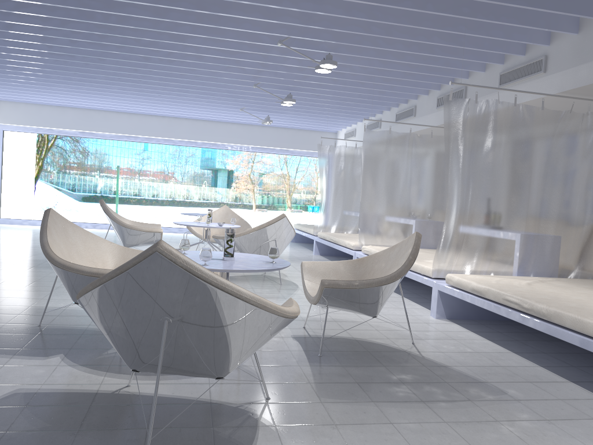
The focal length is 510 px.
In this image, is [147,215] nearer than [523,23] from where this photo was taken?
No

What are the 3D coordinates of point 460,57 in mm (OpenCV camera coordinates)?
(1668, -1680, 5218)

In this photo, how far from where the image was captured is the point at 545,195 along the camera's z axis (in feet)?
14.9

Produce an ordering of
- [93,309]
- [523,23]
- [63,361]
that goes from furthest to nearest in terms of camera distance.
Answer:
[523,23]
[63,361]
[93,309]

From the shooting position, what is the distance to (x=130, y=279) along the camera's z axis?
172 cm

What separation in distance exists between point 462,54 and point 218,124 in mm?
6687

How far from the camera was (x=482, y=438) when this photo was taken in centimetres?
209

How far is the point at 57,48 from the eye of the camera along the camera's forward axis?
6.08m

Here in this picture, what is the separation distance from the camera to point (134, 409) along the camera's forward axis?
2.14 m

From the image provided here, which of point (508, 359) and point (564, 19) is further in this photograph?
point (564, 19)

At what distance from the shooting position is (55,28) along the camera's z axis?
5.12 metres

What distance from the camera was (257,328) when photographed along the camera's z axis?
6.21ft

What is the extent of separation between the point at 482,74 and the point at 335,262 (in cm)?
325

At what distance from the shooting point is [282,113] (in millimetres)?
9465

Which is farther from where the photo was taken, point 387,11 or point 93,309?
point 387,11

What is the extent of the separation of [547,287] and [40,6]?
4.96 m

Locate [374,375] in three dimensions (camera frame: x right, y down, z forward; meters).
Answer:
(0.42, 0.83, 2.77)

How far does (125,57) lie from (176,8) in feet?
7.18

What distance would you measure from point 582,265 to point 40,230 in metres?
4.39

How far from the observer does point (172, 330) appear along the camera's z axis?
1.83 metres

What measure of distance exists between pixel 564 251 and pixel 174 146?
986cm

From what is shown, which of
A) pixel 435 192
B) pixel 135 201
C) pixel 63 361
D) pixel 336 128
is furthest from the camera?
pixel 135 201

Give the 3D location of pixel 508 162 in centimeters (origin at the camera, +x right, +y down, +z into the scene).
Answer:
(182, -52, 442)
